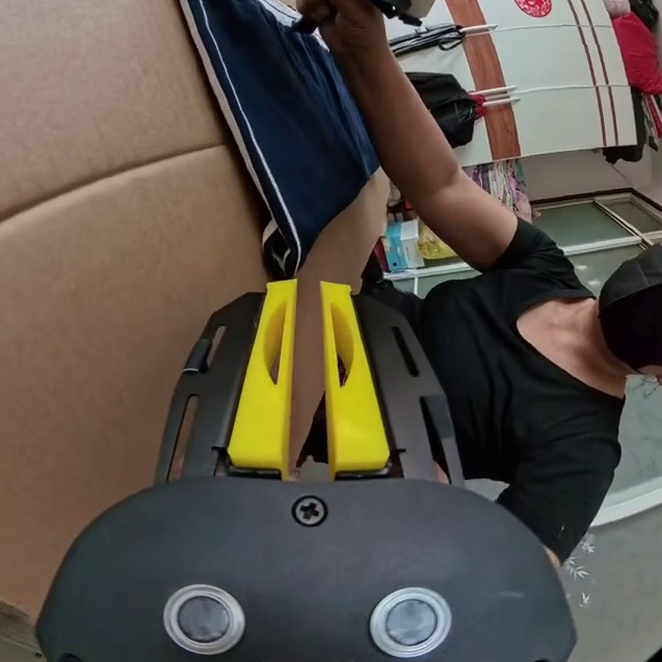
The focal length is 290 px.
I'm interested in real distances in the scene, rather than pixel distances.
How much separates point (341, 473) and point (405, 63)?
2.739 m

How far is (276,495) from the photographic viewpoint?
0.054 metres

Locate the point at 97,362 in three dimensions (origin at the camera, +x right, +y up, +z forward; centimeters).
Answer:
(-10.9, -1.9, 11.0)

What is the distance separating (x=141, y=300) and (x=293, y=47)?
351mm

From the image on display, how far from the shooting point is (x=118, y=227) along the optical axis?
0.392 feet

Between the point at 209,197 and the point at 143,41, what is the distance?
13.2 cm

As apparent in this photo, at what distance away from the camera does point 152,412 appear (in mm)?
138

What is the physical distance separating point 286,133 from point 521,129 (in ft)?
8.925

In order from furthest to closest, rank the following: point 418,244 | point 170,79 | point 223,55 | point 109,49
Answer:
1. point 418,244
2. point 223,55
3. point 170,79
4. point 109,49

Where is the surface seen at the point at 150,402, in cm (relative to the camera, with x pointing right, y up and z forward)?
(-9.6, -4.2, 13.8)

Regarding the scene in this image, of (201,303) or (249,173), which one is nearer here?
(201,303)

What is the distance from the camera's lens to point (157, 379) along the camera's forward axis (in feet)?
0.470

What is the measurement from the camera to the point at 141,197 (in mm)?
131

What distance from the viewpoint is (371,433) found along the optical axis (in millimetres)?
75

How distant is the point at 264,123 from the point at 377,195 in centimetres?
50.9

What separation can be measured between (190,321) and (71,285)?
0.077 metres

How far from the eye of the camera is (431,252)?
7.904ft

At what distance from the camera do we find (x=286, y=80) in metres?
0.222

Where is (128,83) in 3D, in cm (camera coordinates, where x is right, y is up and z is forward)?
(-12.2, 14.7, 10.6)

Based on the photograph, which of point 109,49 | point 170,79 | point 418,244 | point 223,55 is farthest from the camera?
point 418,244

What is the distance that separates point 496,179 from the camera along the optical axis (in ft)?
7.219

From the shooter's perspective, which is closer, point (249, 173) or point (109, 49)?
point (109, 49)
